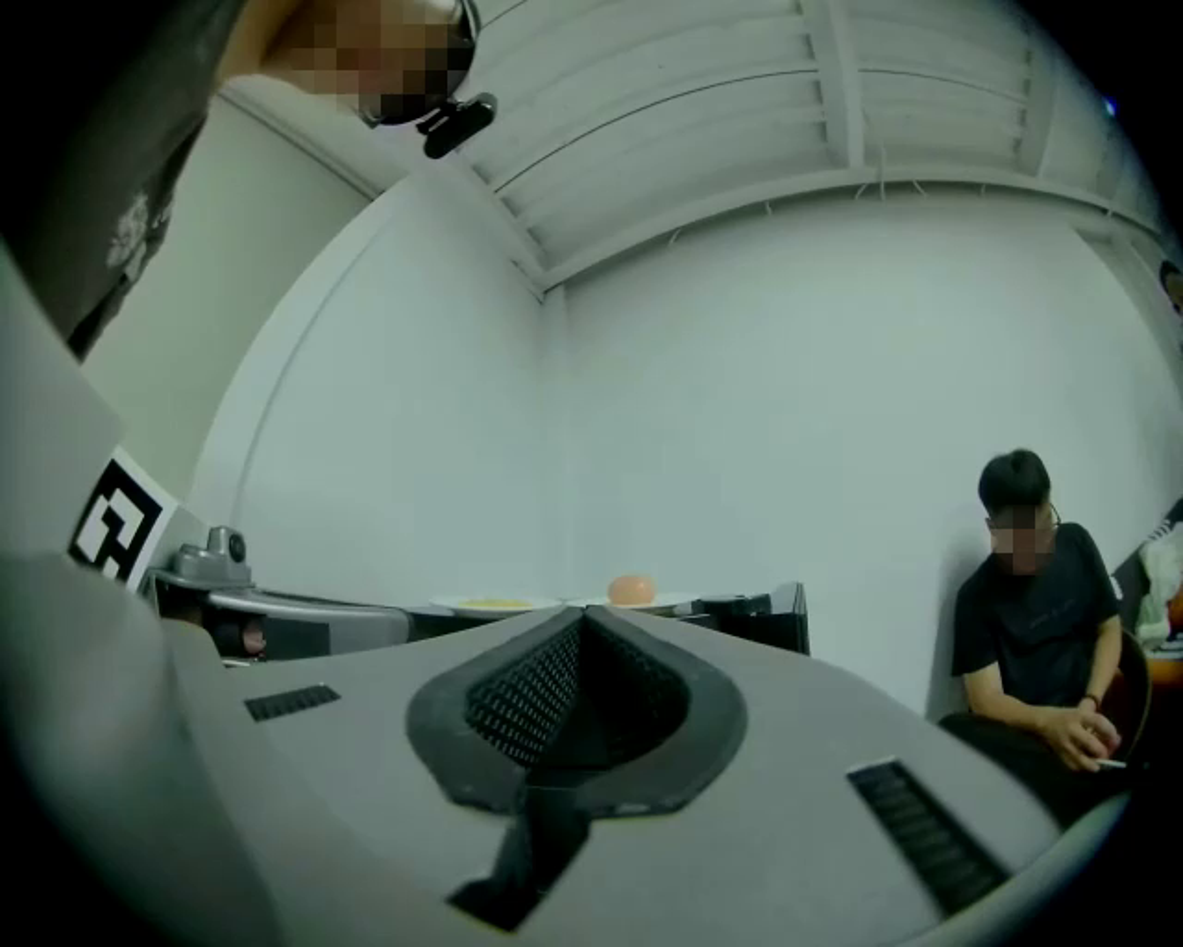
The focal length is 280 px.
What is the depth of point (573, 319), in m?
1.487
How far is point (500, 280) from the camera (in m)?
1.255
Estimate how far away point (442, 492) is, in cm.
77.6
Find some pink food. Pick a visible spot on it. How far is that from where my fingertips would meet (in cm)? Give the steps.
Where the fingertips would meet: at (574, 599), depth ≈ 10.7 cm
Pink food: at (633, 589), depth ≈ 30.8 cm
Forward = object depth - fingertip depth = 30.8 - 10.7 = 20.1 cm
Right of the fingertips ≈ 5.5 cm
Down from the fingertips ≈ 8.7 cm
Straight-line distance = √(forward² + right² + down²) = √(20.1² + 5.5² + 8.7²) = 22.6 cm
